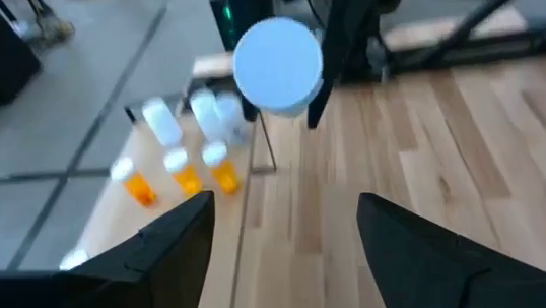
Which is farther away in this picture, the spot at (402,57) or the spot at (61,126)?
spot at (61,126)
distance from camera to the spot at (144,186)? Answer in mm. Roughly is fine.
376
what depth is the spot at (183,67) at
Answer in mm. Roughly is fine.
2545
What distance separates the spot at (543,171) from the camera? Answer in mm. Roughly is fine.
473
How far does the camera sit from the spot at (466,226)? Answer in mm. Roughly is fine.
444
Depth of the spot at (28,12) from the viewer? Answer in mm. Roughly is fine.
3810
